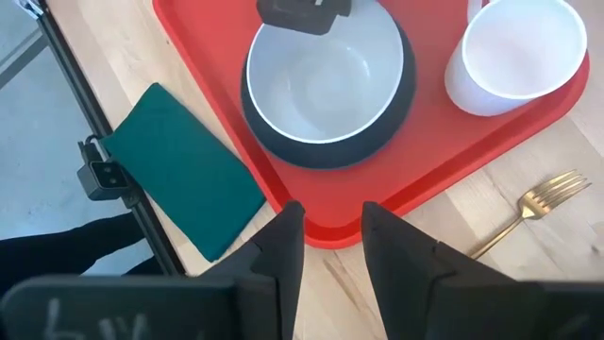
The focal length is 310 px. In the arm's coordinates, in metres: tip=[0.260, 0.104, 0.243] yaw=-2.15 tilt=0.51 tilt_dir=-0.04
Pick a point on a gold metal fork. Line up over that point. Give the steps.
Gold metal fork: pixel (528, 212)
Where the gripper would land: (370, 201)
Gap right in the picture: about 0.162 m
Gap up in the picture: about -0.010 m
Picture right, in the arm's axes = (cos(yaw), sin(yaw)) = (cos(-2.15), sin(-2.15)) = (-0.547, -0.837)
Picture up, in the arm's axes = (-sin(yaw), cos(yaw)) = (0.837, -0.547)
Move = gap right * picture right + gap up * picture up = 0.162 * (-0.547, -0.837) + (-0.010) * (0.837, -0.547) = (-0.097, -0.130) m
Target = tip + move = (0.260, 0.104) + (-0.097, -0.130) = (0.163, -0.026) m
Length of the move = sqrt((-0.097)^2 + (-0.130)^2) = 0.162 m
Lined up before moving (within 0.02 m)? 0.162 >= 0.02, so no
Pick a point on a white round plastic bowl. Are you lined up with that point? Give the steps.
White round plastic bowl: pixel (324, 80)
Where the gripper would land: (370, 201)
Gap right in the picture: about -0.047 m
Gap up in the picture: about 0.135 m
Picture right, in the arm's axes = (cos(yaw), sin(yaw)) = (cos(-2.15), sin(-2.15)) = (-0.547, -0.837)
Picture up, in the arm's axes = (-sin(yaw), cos(yaw)) = (0.837, -0.547)
Move = gap right * picture right + gap up * picture up = -0.047 * (-0.547, -0.837) + 0.135 * (0.837, -0.547) = (0.139, -0.035) m
Target = tip + move = (0.260, 0.104) + (0.139, -0.035) = (0.399, 0.069) m
Length of the move = sqrt(0.139^2 + (-0.035)^2) = 0.143 m
Lined up (within 0.02 m)? 0.143 >= 0.02, so no
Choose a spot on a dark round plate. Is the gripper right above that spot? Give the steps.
Dark round plate: pixel (401, 94)
Where the gripper would land: (370, 201)
Gap right in the picture: about 0.035 m
Gap up in the picture: about 0.110 m
Picture right, in the arm's axes = (cos(yaw), sin(yaw)) = (cos(-2.15), sin(-2.15)) = (-0.547, -0.837)
Picture up, in the arm's axes = (-sin(yaw), cos(yaw)) = (0.837, -0.547)
Move = gap right * picture right + gap up * picture up = 0.035 * (-0.547, -0.837) + 0.110 * (0.837, -0.547) = (0.073, -0.089) m
Target = tip + move = (0.260, 0.104) + (0.073, -0.089) = (0.333, 0.015) m
Length of the move = sqrt(0.073^2 + (-0.089)^2) = 0.115 m
Lined up (within 0.02 m)? 0.115 >= 0.02, so no
